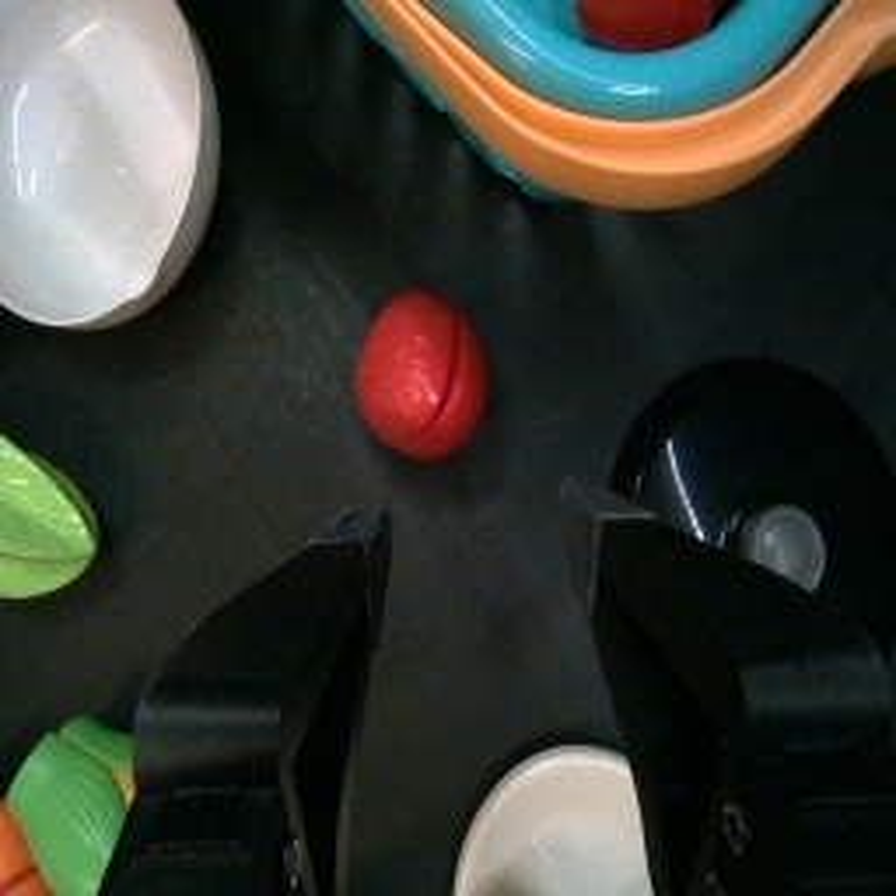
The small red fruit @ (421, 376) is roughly 51mm across.
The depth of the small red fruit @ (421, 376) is 200mm.
